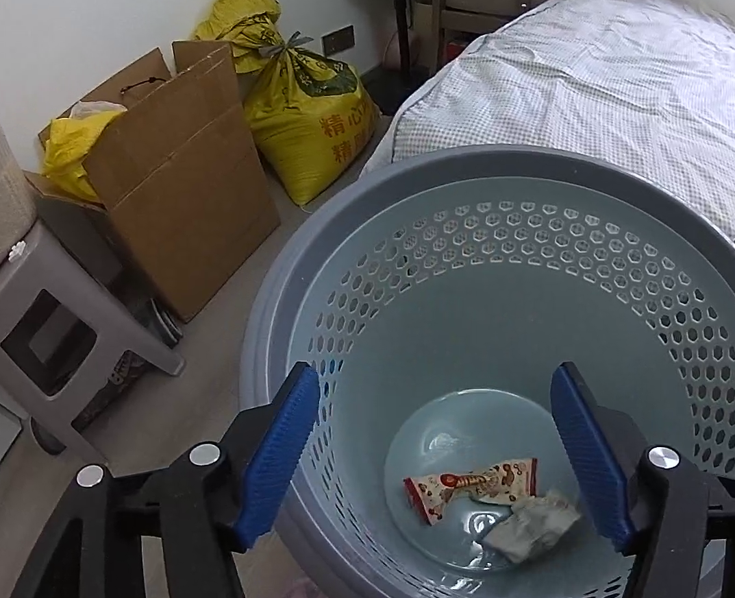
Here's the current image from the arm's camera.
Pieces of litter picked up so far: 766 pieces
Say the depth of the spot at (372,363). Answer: ~11.2 inches.
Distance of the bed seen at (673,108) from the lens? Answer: ~17.4 inches.
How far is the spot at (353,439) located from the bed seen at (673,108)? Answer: ~23.6 inches.
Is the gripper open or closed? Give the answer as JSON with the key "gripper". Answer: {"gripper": "open"}
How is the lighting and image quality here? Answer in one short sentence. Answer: The room is evenly lit and the picture is fairly clear, though fine details look a little soft.
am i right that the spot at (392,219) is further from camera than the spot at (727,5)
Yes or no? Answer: No.
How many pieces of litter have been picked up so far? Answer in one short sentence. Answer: So far, 766 pieces of litter have been picked up.
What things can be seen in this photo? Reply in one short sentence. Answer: There is a round plastic basket with a wrapper and a crumpled whitish item inside, a cardboard box, yellow bags, a grey stool, a bed with a checked cover and two blue-padded gripper fingers.
